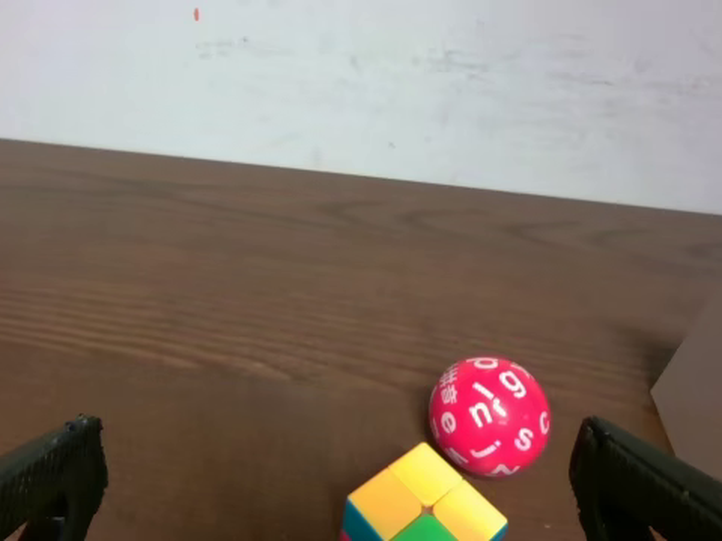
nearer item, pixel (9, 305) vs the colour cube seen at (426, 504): The colour cube seen at (426, 504).
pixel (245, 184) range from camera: 56.8 cm.
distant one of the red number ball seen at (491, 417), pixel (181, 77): Pixel (181, 77).
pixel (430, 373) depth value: 34.5 cm.
